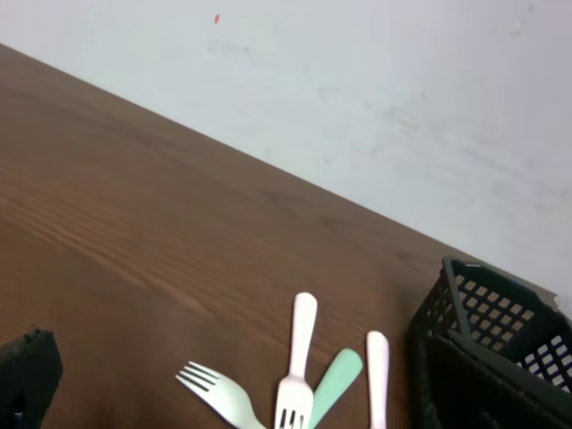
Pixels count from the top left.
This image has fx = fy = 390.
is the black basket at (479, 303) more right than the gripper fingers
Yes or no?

Yes.

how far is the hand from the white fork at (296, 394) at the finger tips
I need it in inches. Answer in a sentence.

The white fork at (296, 394) lies roughly 9.2 in from the fingertips.

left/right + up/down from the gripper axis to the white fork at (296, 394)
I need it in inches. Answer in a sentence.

The gripper should go 1.8 in to the right and 7.3 in down.

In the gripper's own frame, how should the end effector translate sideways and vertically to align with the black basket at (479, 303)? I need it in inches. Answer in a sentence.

It's 9.1 in to the right and 6.8 in down in the gripper's frame.

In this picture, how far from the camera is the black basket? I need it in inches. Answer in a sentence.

The distance between the lens and the black basket is 14.8 in.

